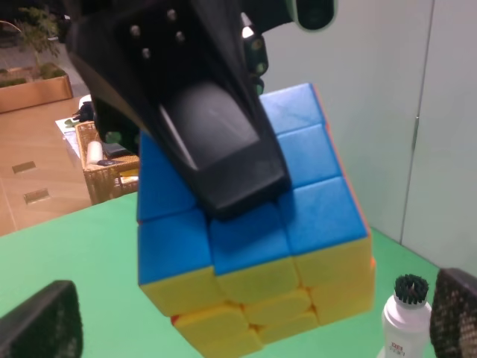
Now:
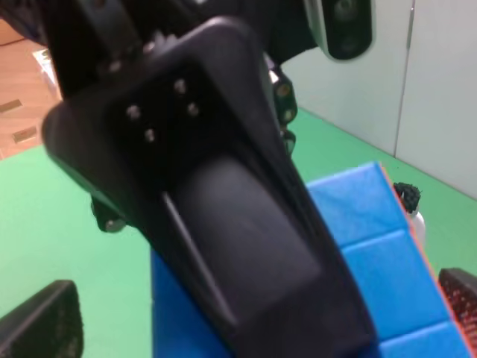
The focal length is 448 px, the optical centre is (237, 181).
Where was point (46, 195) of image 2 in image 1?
[75, 262]
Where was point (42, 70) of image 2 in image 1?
[64, 138]
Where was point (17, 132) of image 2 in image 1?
[29, 193]
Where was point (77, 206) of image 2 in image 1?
[104, 275]
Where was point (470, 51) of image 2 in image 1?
[469, 159]
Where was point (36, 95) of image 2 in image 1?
[51, 158]
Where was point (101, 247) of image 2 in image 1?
[126, 316]
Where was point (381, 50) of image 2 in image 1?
[389, 150]
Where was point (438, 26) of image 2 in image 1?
[440, 135]
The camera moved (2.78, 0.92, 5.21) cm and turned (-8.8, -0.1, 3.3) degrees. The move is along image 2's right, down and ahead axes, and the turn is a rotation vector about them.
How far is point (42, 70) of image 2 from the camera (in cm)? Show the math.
Same point in image 1: (64, 138)
Lens distortion: small
With the camera's turn undone = (64, 138) rotated by (8.8, 0.1, -3.3) degrees = (56, 77)
Shift in x = 56 − 42 = 14 px
Pixels from centre = 56 − 237 = -181 px
Depth = (focal length × move right − pixels from centre × move ahead) / shift = (448 × 2.78 − (-181) × 5.21) / 14 = (1245.44 − (-943.01)) / 14 = 2188.45 / 14 = 156.3 cm
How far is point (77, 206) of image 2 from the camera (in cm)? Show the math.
Same point in image 1: (104, 275)
Lens distortion: small
With the camera's turn undone = (104, 275) rotated by (8.8, 0.1, -3.3) degrees = (111, 212)
Shift in x = 111 − 77 = 34 px
Pixels from centre = 111 − 237 = -126 px
Depth = (focal length × move right − pixels from centre × move ahead) / shift = (448 × 2.78 − (-126) × 5.21) / 34 = (1245.44 − (-656.46)) / 34 = 1901.9 / 34 = 55.9 cm
